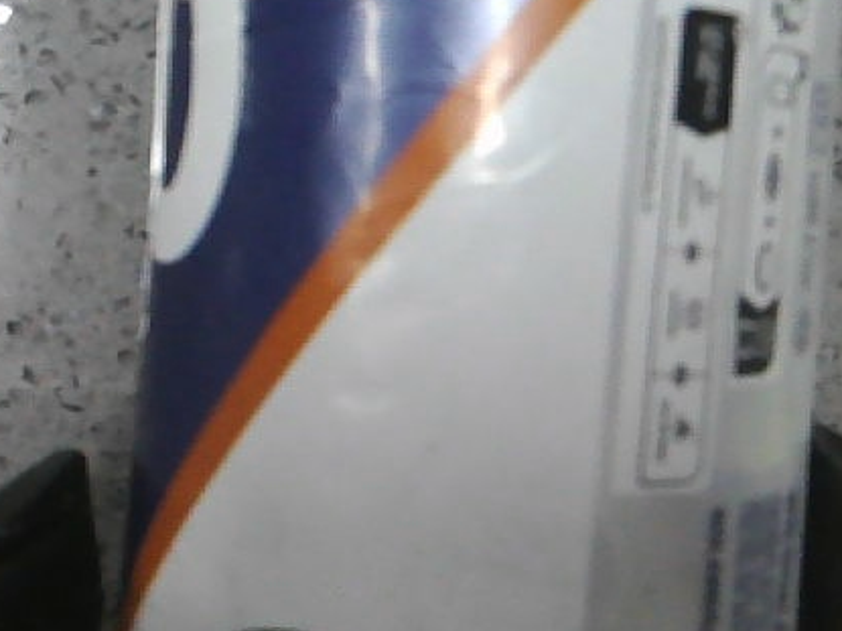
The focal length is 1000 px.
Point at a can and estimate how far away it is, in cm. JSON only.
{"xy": [492, 165], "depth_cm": 7.6}
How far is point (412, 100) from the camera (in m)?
0.076
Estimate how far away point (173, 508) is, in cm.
8.2
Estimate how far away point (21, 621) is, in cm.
9.4
